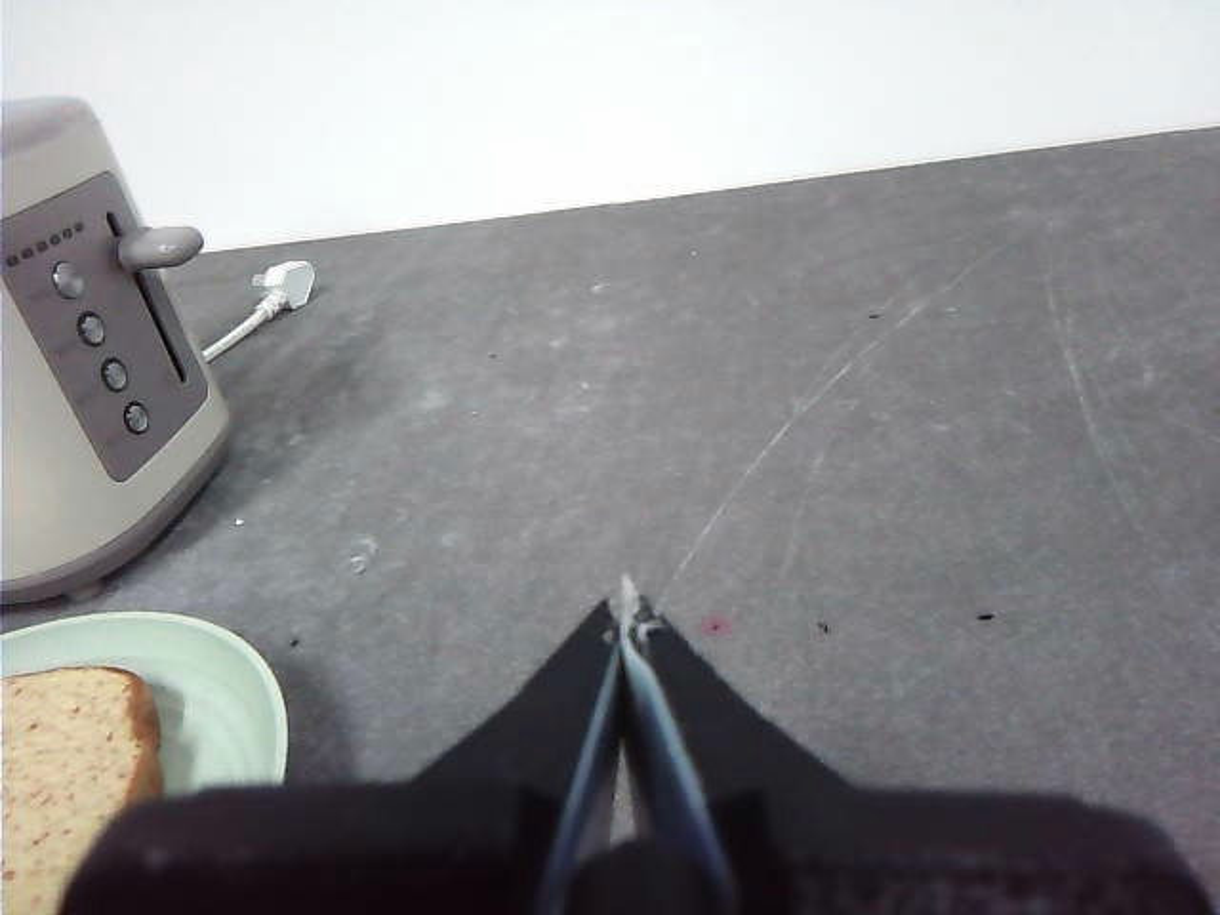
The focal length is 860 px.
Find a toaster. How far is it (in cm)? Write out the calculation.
Position in the image: (117, 414)
Endpoints: (114, 155), (114, 569)
Size in pixels = 569 − 155 = 414 px
Physical size ≈ 17.8 cm
Distance = focal length × physical size ÷ size in pixels = 860 × 17.8 ÷ 414 = 37.0 cm
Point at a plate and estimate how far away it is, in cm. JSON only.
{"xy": [218, 696], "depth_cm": 29.6}
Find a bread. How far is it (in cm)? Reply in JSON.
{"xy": [82, 732], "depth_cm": 27.4}
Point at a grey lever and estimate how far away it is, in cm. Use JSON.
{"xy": [145, 248], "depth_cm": 36.3}
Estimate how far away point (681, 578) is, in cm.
32.8
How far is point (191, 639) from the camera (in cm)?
30.4
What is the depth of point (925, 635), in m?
0.286
